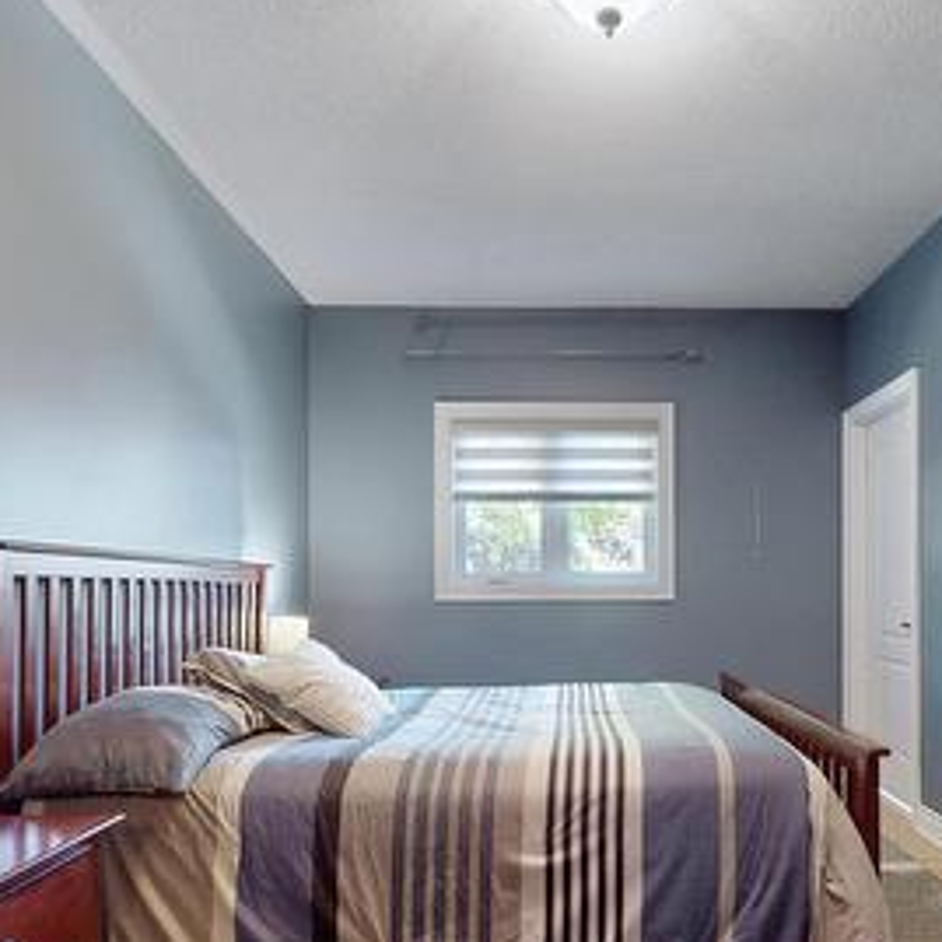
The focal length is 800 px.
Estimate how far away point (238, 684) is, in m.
2.31
